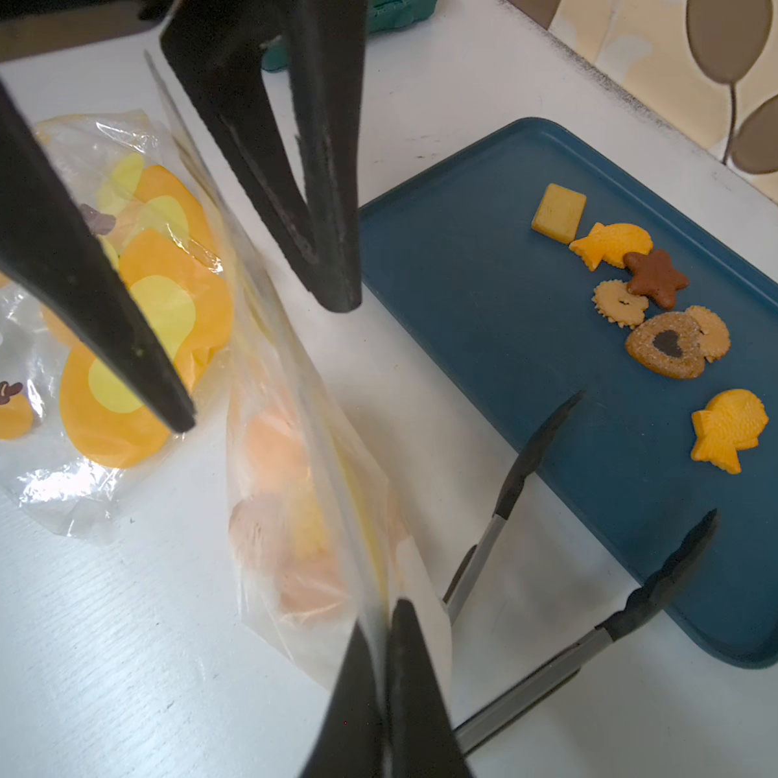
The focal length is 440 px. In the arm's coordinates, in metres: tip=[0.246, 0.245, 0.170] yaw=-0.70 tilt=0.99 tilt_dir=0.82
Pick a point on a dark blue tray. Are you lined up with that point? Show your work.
Dark blue tray: at (487, 282)
Going straight down, the gripper lands at: (354, 642)
Error right in the image ≈ 0.095 m
Error up in the image ≈ 0.235 m
Image right, in the arm's axes = (cos(yaw), sin(yaw)) = (cos(-0.70), sin(-0.70)) = (0.765, -0.644)
Image up, in the arm's axes = (-sin(yaw), cos(yaw)) = (0.644, 0.765)
Move = error right × image right + error up × image up = 0.095 × (0.765, -0.644) + 0.235 × (0.644, 0.765) = (0.224, 0.119) m
Goal = tip + move = (0.246, 0.245) + (0.224, 0.119) = (0.470, 0.364) m
Length of the move = √(0.224² + 0.119²) = 0.254 m
Lined up (within 0.02 m)? 0.254 ≥ 0.02, so no
